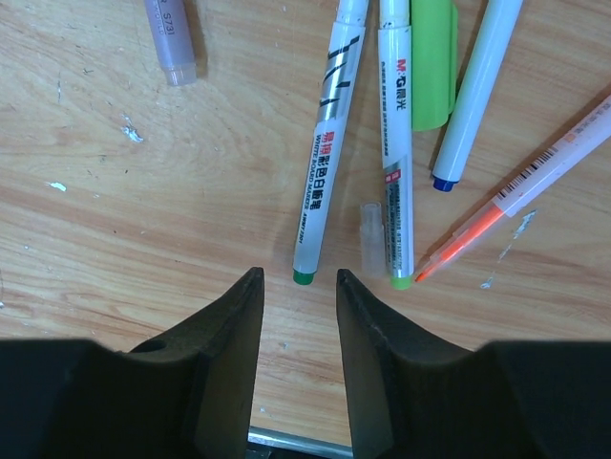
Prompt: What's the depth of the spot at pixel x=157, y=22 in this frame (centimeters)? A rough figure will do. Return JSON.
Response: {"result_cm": 11}

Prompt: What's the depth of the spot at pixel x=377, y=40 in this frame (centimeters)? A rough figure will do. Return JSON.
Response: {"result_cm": 12}

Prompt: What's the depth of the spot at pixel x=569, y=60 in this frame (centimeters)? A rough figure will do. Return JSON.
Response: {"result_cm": 12}

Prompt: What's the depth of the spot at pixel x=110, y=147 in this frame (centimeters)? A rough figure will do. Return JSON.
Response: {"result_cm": 14}

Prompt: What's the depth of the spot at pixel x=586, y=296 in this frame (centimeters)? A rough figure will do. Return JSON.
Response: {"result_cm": 17}

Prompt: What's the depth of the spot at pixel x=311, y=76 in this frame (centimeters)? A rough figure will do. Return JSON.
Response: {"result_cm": 13}

